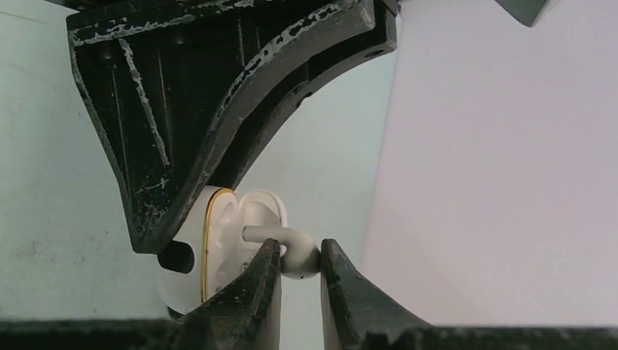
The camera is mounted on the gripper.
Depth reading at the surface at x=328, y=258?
~0.119 m
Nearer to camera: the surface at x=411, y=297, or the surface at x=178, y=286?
the surface at x=178, y=286
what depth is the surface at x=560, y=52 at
~0.728 m
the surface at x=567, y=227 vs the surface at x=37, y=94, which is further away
the surface at x=567, y=227
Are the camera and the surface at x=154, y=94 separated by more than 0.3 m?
no
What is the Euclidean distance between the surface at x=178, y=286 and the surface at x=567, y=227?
~0.663 m
